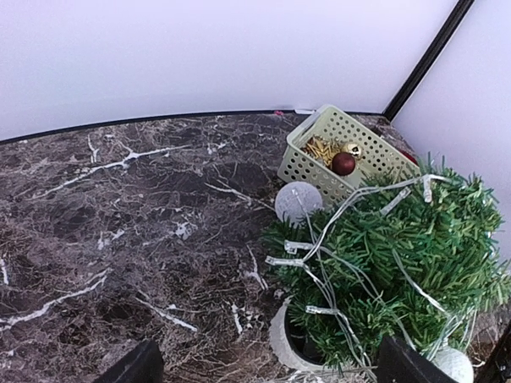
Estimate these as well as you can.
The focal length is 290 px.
If I poke the right side of the marble, as seen in the image, does it move closer to the white ball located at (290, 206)?
no

Quick one: tapping the marble to move it nearer the white ball. right or left side, as seen in the image?
left

